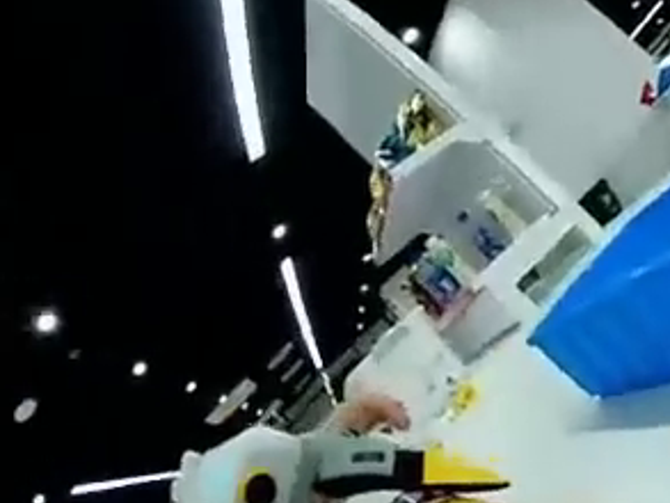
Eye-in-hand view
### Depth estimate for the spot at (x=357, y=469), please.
0.28 m

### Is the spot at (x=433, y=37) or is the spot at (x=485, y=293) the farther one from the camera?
The spot at (x=433, y=37)

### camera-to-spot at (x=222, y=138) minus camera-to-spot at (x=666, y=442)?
3.19 m

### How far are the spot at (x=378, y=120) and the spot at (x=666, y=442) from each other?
1.72 m

